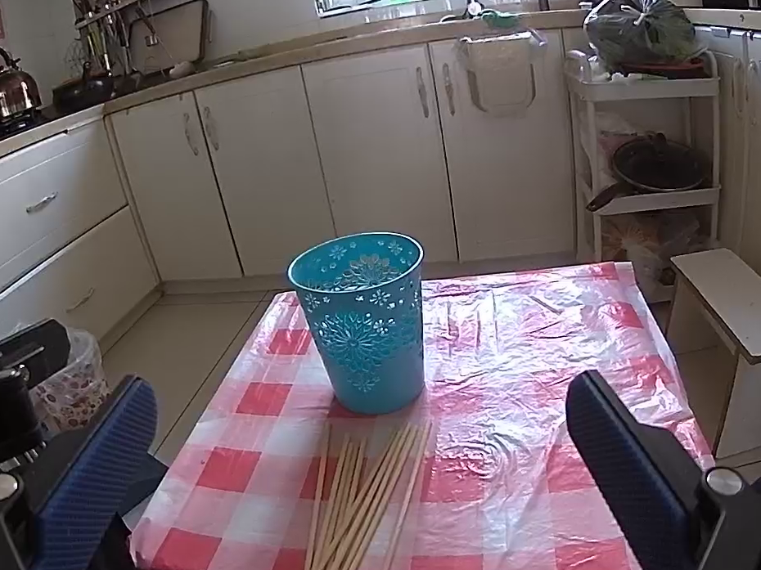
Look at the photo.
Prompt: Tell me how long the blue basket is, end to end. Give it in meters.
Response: 0.192m

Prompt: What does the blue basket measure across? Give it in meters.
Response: 0.110m

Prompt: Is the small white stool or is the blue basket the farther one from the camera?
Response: the small white stool

